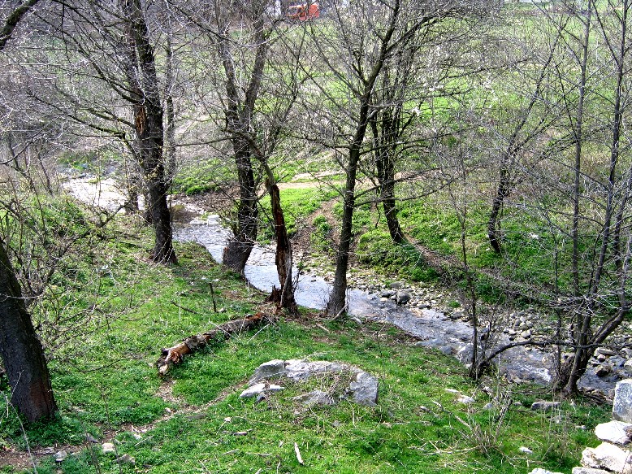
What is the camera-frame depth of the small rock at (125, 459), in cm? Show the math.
Edge pixels: (116, 460), (135, 461)
Physical size across the line of sight ≈ 18.4 cm
Size in pixels = sqrt((135 - 116)^2 + (461 - 460)^2) = 19 px
Focal length ≈ 600 px
Distance from the camera = focal length * physical size / size in pixels = 600 * 18.4 / 19 = 581.1 cm
